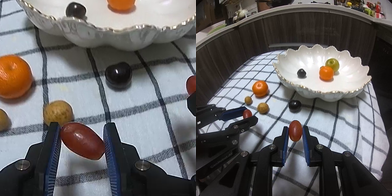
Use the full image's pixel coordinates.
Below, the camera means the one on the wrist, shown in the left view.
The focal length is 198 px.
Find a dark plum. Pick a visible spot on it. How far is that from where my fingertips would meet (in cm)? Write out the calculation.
Where the fingertips would meet: at (81, 129), depth ≈ 13.1 cm
Dark plum: at (118, 75), depth ≈ 19.8 cm
Forward = object depth - fingertip depth = 19.8 - 13.1 = 6.7 cm
Right of the fingertips ≈ 3.7 cm
Down from the fingertips ≈ -3.7 cm
Total distance = √(forward² + right² + down²) = √(6.7² + 3.7² + (-3.7)²) = 8.5 cm
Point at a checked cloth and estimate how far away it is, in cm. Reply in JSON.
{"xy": [148, 116], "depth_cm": 18.5}
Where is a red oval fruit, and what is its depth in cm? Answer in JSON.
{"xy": [82, 141], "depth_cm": 11.1}
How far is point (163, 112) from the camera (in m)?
0.19
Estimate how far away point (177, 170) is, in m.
0.15
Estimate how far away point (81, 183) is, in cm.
14.7
